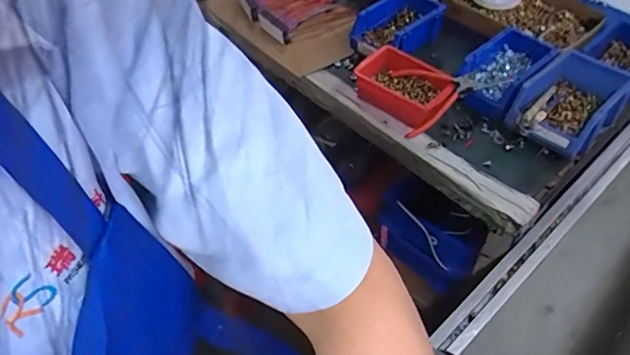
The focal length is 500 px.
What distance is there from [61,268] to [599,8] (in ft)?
3.23

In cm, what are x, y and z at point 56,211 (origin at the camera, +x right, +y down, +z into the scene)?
(-10.2, 1.4, 20.2)

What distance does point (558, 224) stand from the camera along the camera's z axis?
0.70m

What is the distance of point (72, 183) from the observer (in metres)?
0.21

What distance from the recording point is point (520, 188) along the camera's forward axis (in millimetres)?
698

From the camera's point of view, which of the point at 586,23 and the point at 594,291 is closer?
the point at 594,291

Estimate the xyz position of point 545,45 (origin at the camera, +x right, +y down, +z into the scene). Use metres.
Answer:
(0.393, -0.225, 0.837)

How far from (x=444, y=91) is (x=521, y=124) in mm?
131

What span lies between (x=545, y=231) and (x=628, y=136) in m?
0.25

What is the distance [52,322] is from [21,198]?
5.7 cm

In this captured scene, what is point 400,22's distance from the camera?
969 millimetres

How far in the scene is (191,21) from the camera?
22.4 centimetres

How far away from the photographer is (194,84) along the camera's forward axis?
22.6cm

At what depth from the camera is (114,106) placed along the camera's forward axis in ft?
0.69

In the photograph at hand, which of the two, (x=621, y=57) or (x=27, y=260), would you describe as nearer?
(x=27, y=260)

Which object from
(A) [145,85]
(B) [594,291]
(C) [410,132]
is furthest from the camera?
(C) [410,132]

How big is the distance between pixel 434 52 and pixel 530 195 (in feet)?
1.23

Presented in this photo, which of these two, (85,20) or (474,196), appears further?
(474,196)

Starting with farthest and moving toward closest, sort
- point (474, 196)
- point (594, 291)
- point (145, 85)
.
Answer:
point (474, 196) → point (594, 291) → point (145, 85)

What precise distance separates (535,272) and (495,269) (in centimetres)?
6.4

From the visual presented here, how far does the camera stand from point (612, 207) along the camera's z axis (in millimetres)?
705

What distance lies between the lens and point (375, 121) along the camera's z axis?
0.83 metres

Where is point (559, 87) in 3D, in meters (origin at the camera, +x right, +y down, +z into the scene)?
(0.397, -0.145, 0.791)
